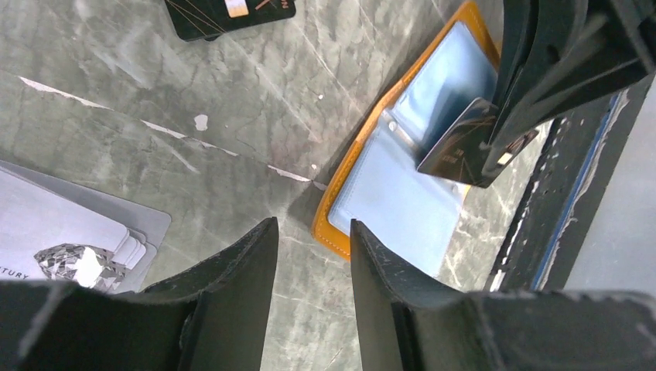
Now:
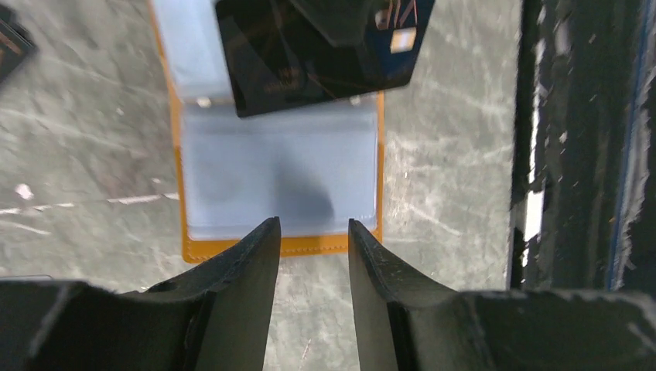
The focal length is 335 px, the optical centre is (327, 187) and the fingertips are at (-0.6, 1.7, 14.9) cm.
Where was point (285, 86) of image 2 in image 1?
[450, 160]
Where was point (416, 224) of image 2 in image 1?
[444, 270]
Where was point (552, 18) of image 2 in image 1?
[546, 171]
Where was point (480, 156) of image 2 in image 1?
[489, 237]
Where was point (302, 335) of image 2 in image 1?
[341, 339]
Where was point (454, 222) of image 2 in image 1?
[461, 276]
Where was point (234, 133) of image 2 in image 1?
[397, 162]
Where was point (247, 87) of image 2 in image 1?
[437, 149]
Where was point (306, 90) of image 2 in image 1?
[454, 167]
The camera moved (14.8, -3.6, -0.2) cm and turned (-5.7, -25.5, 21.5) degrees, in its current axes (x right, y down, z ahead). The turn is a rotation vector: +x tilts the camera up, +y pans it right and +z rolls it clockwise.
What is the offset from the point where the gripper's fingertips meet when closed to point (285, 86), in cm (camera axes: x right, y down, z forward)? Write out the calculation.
In image 1: (450, 160)
Lens distortion: small
With the camera's turn undone = (450, 160) rotated by (5.7, 25.5, -21.5) degrees = (635, 18)
Disparity in x = 635 - 285 = 350 px
Pixels from centre = 635 - 327 = 308 px
Depth = (focal length * move right - pixels from centre * move ahead) / disparity = (335 * 14.8 - 308 * (-0.2)) / 350 = (4958 - (-61.6)) / 350 = 5019.6 / 350 = 14.3 cm
Right of the camera = (x - centre x) * depth / focal length = (285 - 327) * 14.3 / 335 = -1.8 cm
Down from the camera = (y - centre y) * depth / focal length = (86 - 187) * 14.3 / 335 = -4.3 cm
From the fingertips = (right, down, depth) - fingertips = (-1.8, -4.3, 14.3) - (-0.6, 1.7, 14.9) = (-1.2, -6.0, -0.6) cm
Between the fingers? no
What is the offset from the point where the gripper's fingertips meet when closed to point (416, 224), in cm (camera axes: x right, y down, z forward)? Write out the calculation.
In image 1: (444, 270)
Lens distortion: small
With the camera's turn undone = (444, 270) rotated by (5.7, 25.5, -21.5) degrees = (679, 160)
Disparity in x = 679 - 416 = 263 px
Pixels from centre = 679 - 327 = 352 px
Depth = (focal length * move right - pixels from centre * move ahead) / disparity = (335 * 14.8 - 352 * (-0.2)) / 263 = (4958 - (-70.4)) / 263 = 5028.4 / 263 = 19.1 cm
Right of the camera = (x - centre x) * depth / focal length = (416 - 327) * 19.1 / 335 = 5.1 cm
Down from the camera = (y - centre y) * depth / focal length = (224 - 187) * 19.1 / 335 = 2.1 cm
From the fingertips = (right, down, depth) - fingertips = (5.1, 2.1, 19.1) - (-0.6, 1.7, 14.9) = (5.7, 0.4, 4.2) cm
Between the fingers? no
